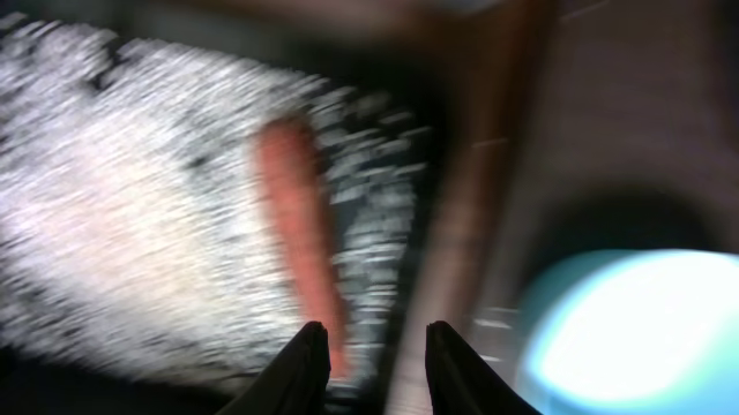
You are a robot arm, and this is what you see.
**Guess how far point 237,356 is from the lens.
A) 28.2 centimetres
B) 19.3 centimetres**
B

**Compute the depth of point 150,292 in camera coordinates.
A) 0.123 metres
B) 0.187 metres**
B

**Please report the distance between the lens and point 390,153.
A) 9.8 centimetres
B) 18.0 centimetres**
B

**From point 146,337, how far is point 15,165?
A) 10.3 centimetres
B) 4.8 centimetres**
A

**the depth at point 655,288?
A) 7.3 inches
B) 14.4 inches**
A

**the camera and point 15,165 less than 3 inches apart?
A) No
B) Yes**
A

